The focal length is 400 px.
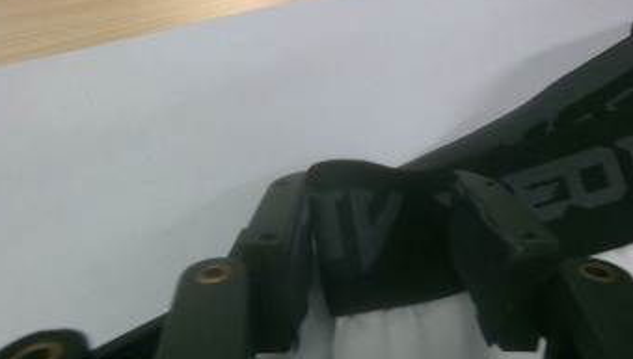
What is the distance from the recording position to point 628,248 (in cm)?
9.9

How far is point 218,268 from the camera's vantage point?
0.229ft

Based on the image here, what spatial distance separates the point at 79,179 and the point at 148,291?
4.1 centimetres

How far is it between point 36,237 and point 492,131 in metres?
0.131

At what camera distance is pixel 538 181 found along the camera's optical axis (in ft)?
0.343

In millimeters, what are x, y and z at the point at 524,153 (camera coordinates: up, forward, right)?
(7, 112, 60)

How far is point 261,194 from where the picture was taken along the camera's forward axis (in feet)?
0.389

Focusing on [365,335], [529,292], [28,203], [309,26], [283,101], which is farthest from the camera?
[309,26]

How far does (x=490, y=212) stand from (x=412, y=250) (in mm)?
22

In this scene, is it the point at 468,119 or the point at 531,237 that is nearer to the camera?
the point at 531,237

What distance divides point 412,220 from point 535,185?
37mm

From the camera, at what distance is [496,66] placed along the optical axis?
0.155 m

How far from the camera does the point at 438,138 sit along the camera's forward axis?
0.437 feet

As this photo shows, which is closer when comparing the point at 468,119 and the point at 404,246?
the point at 404,246

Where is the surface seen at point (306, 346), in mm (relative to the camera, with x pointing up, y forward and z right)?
(-36, 87, -2)

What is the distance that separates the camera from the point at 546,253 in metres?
0.066

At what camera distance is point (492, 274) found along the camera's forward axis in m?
0.073
